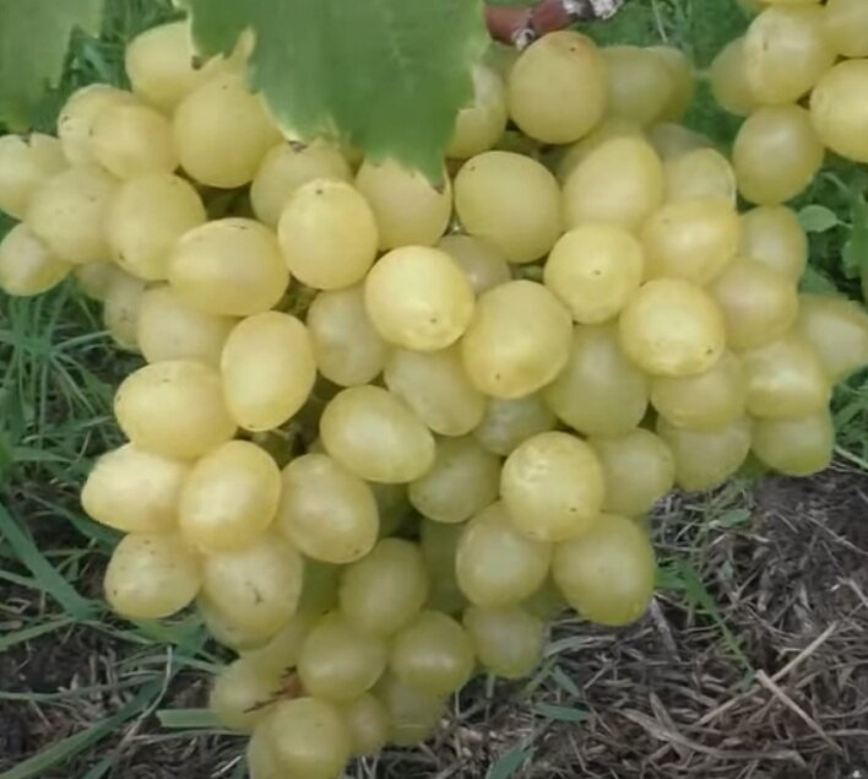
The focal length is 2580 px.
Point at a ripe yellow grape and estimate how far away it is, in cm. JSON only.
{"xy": [174, 409], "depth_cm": 54.0}
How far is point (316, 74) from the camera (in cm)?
50.1
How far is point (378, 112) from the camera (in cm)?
49.9
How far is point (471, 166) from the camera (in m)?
0.543
